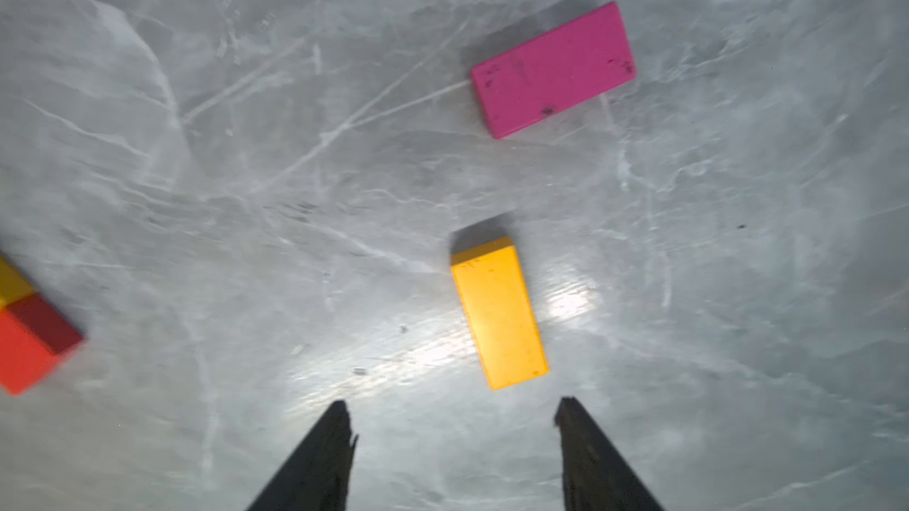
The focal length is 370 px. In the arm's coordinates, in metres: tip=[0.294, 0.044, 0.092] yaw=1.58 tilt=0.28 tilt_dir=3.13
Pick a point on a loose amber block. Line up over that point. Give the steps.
Loose amber block: pixel (498, 315)
Going straight down, the gripper lands at: (458, 304)
Error right in the picture ≈ 0.018 m
Error up in the picture ≈ -0.005 m
Picture right, in the arm's axes = (cos(yaw), sin(yaw)) = (cos(1.58), sin(1.58)) = (-0.009, 1.000)
Picture up, in the arm's axes = (-sin(yaw), cos(yaw)) = (-1.000, -0.009)
Move = error right × picture right + error up × picture up = 0.018 × (-0.009, 1.000) + (-0.005) × (-1.000, -0.009) = (0.005, 0.018) m
New position = tip + move = (0.294, 0.044) + (0.005, 0.018) = (0.299, 0.062) m
Length of the move = √(0.005² + 0.018²) = 0.019 m
Lined up before moving (within 0.02 m)? 0.019 < 0.02, so yes
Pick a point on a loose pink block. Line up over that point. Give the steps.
Loose pink block: pixel (555, 69)
Going straight down, the gripper lands at: (458, 304)
Error right in the picture ≈ 0.038 m
Error up in the picture ≈ 0.093 m
Picture right, in the arm's axes = (cos(yaw), sin(yaw)) = (cos(1.58), sin(1.58)) = (-0.009, 1.000)
Picture up, in the arm's axes = (-sin(yaw), cos(yaw)) = (-1.000, -0.009)
Move = error right × picture right + error up × picture up = 0.038 × (-0.009, 1.000) + 0.093 × (-1.000, -0.009) = (-0.093, 0.037) m
New position = tip + move = (0.294, 0.044) + (-0.093, 0.037) = (0.201, 0.081) m
Length of the move = √((-0.093)² + 0.037²) = 0.100 m
Lined up before moving (within 0.02 m)? 0.100 ≥ 0.02, so no
